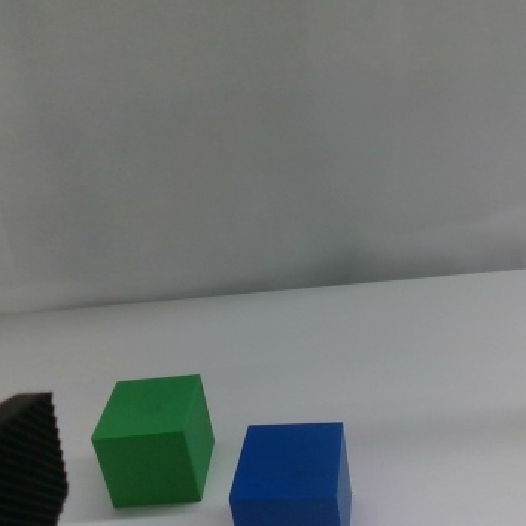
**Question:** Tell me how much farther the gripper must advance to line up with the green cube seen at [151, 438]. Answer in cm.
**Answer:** 20.0

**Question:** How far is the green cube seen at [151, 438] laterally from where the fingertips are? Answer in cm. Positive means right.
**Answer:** -9.4

